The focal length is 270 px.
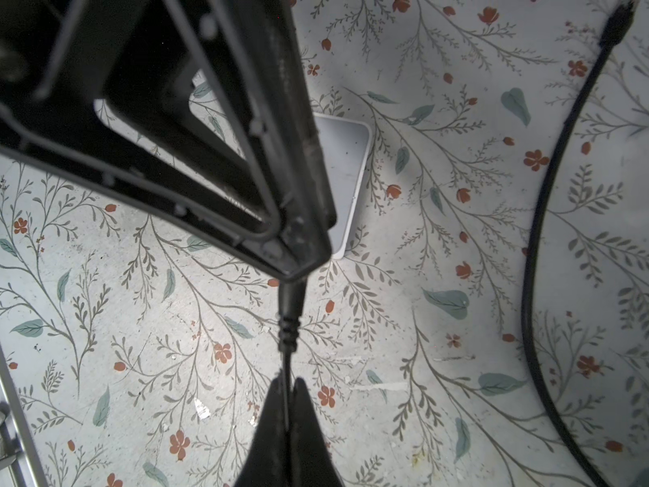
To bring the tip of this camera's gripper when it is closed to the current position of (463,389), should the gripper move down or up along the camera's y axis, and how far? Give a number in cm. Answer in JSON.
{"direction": "down", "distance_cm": 5.0}

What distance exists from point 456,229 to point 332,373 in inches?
5.63

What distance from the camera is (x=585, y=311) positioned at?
0.727 ft

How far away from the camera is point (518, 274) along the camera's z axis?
0.23 m

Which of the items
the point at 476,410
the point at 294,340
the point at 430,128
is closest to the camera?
the point at 294,340

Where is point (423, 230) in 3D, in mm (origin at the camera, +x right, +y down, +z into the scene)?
(76, -10, 229)

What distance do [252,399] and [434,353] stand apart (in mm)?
143

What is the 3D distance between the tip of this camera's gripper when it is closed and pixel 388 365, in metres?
0.14

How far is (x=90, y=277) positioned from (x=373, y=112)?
289 mm

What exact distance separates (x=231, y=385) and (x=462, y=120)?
27.7 centimetres

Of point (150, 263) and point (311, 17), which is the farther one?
point (311, 17)

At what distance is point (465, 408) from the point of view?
21.2 cm

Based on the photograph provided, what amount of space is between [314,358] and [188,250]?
13.7 cm

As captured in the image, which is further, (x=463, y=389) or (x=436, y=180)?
(x=436, y=180)

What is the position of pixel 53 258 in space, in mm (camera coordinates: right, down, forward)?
(-255, 14, 226)

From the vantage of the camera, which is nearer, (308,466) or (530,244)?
(308,466)

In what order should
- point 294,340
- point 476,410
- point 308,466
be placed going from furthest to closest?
point 476,410 → point 294,340 → point 308,466

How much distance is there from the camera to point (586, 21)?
0.826ft

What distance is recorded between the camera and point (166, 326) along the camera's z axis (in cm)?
21.9

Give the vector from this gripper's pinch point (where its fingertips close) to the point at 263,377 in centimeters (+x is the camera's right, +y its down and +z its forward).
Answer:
(-3.6, 5.1, 12.0)

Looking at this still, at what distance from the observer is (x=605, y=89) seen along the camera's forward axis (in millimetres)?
244

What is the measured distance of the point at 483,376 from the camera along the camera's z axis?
0.706 feet

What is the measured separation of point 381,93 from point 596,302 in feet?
0.71

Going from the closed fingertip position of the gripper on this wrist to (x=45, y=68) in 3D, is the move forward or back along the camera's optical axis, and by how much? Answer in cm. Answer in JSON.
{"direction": "back", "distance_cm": 5.0}

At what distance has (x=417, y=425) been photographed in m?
0.21

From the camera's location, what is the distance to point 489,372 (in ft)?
0.71

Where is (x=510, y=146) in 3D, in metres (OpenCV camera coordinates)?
(0.146, -0.073, 0.238)
